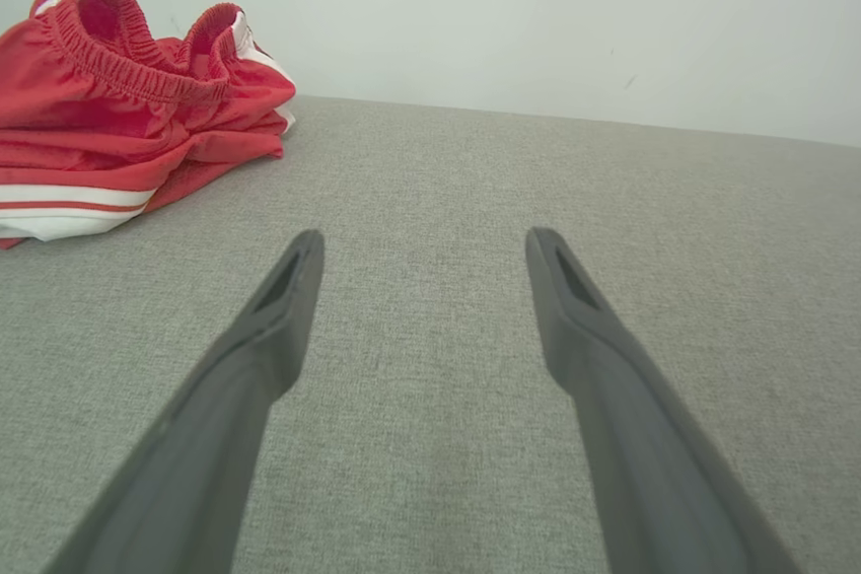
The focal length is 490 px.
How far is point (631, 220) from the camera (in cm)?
31.1
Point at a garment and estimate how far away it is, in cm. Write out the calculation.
Pixel: (91, 119)
Endpoints: (32, 10), (123, 223)
Span in the image = sqrt((123 - 32)^2 + (223 - 10)^2) = 232 px
Real span ≈ 11.8 cm
Distance from the camera = focal length * real span / span in the image = 490 * 11.8 / 232 = 24.9 cm
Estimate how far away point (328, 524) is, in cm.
17.2
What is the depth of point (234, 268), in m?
0.260
